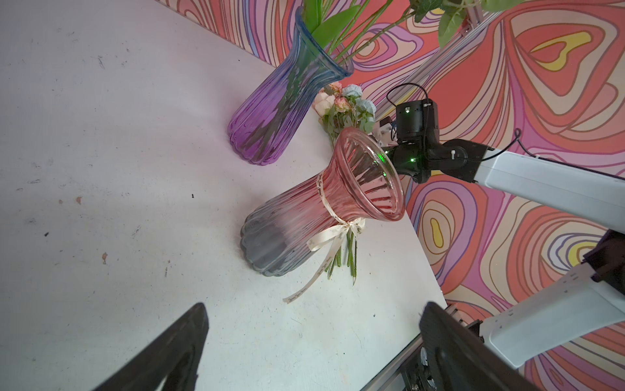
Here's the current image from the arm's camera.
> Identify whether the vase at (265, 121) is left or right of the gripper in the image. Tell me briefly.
Left.
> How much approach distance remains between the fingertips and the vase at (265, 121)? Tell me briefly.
Estimated 0.29 meters.
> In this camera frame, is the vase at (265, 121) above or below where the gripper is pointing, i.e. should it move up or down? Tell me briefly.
Up, in its own frame.
